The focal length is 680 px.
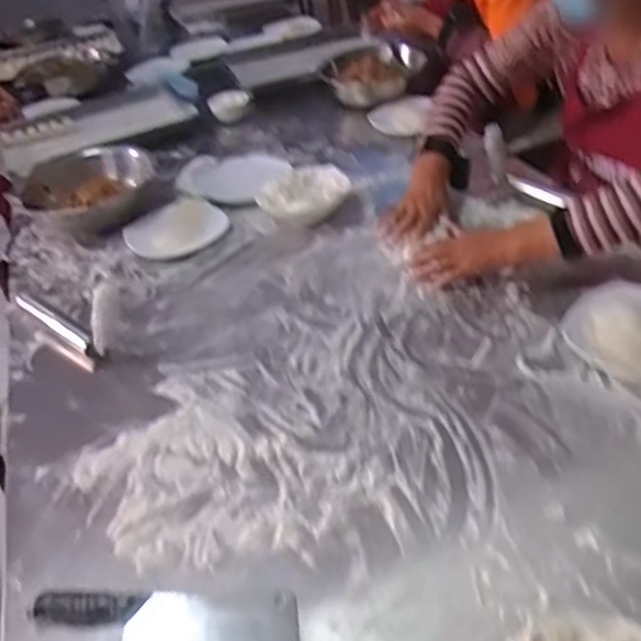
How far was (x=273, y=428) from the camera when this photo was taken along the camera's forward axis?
0.858 m

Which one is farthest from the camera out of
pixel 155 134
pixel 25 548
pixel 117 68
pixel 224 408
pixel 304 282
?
pixel 117 68

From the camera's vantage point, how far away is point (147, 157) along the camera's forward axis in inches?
54.81

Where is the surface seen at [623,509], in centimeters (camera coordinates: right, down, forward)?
(34.2, 21.3, 76.6)

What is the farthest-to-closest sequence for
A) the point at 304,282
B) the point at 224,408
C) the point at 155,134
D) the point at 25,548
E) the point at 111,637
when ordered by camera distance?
the point at 155,134, the point at 304,282, the point at 224,408, the point at 25,548, the point at 111,637

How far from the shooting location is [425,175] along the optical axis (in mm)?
1179

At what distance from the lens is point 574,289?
104.1cm

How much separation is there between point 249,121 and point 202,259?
1.871 feet

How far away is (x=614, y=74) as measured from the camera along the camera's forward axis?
3.529 ft

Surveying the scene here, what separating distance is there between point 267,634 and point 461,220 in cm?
78.5

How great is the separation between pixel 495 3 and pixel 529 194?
55.6 cm

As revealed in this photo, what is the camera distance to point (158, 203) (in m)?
1.357

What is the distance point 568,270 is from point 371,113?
718mm

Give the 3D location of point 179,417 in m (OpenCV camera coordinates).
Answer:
(-0.185, 0.127, 0.893)

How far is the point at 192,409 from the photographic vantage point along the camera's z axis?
90.3 cm

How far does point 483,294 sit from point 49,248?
800mm

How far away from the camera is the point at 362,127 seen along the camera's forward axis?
5.352 feet

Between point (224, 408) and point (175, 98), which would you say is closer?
point (224, 408)

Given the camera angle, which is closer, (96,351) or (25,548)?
(25,548)

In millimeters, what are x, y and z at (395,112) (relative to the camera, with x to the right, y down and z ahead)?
(171, -474, 1550)

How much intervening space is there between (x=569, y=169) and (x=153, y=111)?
99.7 centimetres

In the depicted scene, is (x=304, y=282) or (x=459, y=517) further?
(x=304, y=282)

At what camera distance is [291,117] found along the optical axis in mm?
1617
